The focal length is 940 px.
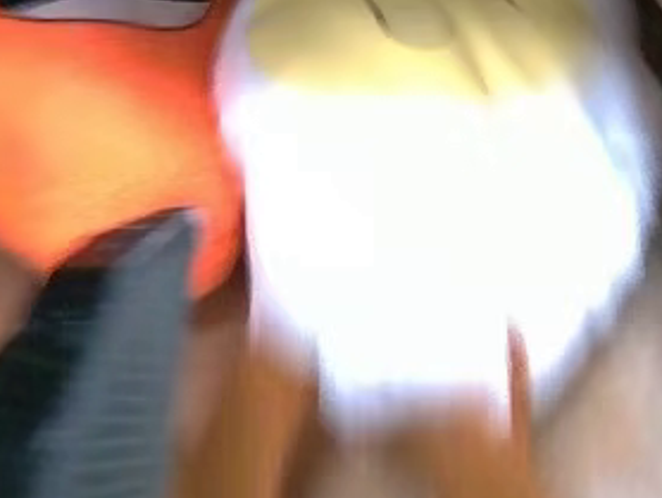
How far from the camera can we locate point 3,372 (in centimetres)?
7.2

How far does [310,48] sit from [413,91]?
0.055ft

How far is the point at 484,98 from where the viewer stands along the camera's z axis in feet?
0.385

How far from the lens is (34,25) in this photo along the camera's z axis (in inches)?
5.84

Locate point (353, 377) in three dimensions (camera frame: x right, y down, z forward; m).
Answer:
(0.003, 0.016, 0.118)

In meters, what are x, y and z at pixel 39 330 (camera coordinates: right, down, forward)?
(-0.023, 0.006, 0.076)

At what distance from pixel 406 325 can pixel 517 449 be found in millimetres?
21

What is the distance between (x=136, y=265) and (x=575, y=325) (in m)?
0.060

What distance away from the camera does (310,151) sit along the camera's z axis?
0.120 meters

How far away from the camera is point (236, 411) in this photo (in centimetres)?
11.7

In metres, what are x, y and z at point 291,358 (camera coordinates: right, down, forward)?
(-0.005, 0.013, 0.119)

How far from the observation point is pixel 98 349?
2.94 inches

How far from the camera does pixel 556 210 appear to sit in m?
0.117

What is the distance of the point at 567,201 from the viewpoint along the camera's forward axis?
11.7 centimetres

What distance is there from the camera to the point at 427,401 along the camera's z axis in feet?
0.378

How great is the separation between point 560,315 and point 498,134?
0.024 m
